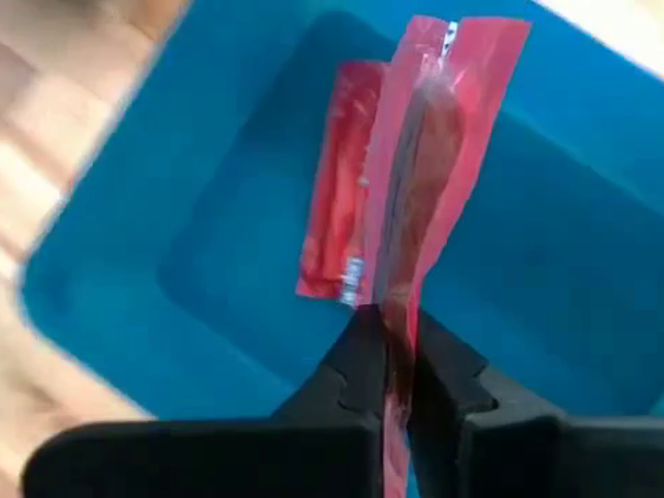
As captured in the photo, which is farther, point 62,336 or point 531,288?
point 531,288

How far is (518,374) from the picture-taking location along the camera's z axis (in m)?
0.20

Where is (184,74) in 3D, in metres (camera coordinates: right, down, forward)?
(-0.053, -0.064, 0.165)

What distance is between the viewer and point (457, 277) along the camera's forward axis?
20.7cm

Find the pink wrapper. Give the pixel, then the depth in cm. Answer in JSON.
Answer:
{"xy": [399, 299], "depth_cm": 8.7}

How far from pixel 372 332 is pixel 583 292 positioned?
0.507 feet

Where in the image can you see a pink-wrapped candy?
[437, 152]

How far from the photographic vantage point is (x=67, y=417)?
0.23 metres

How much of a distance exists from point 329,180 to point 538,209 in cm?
9.7

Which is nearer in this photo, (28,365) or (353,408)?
(353,408)

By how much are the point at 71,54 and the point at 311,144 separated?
0.13m

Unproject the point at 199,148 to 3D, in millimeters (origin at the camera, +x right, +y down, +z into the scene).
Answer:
(-57, -44, 200)

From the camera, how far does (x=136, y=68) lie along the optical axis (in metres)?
0.23

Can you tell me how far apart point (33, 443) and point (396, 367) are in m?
0.24

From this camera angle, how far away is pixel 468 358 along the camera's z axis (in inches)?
2.97

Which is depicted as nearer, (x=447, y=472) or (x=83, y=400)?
(x=447, y=472)

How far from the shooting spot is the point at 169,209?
0.21m

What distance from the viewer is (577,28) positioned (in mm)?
135

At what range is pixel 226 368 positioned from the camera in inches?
7.81
